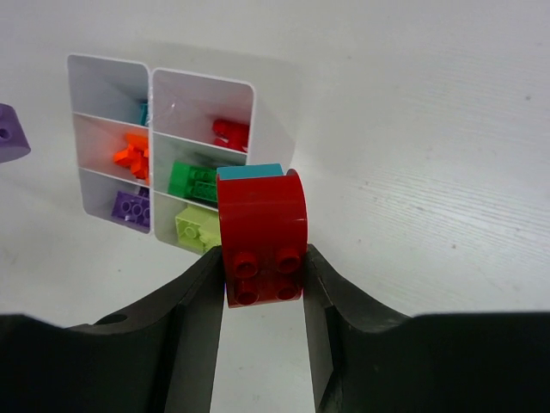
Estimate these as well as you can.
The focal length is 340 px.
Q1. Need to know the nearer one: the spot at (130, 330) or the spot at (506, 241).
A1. I'd say the spot at (130, 330).

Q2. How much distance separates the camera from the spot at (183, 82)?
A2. It's 11.0 in away.

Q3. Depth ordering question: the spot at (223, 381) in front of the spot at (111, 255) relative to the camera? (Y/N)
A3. Y

